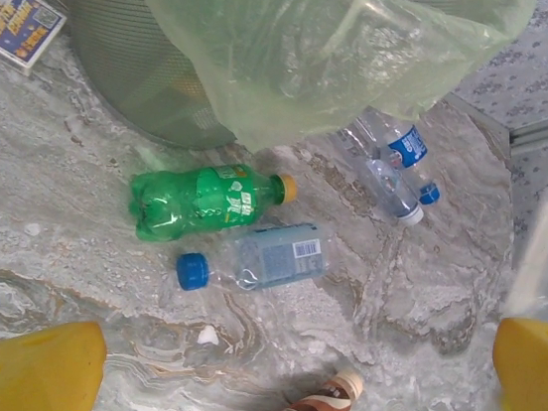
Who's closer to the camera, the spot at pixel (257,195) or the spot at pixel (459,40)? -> The spot at pixel (459,40), I think.
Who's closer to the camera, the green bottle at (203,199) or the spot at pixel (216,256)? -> The green bottle at (203,199), I think.
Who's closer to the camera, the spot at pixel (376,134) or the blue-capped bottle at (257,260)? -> The blue-capped bottle at (257,260), I think.
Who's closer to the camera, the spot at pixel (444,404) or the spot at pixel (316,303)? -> The spot at pixel (316,303), I think.
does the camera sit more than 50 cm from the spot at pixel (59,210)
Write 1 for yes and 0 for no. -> 0
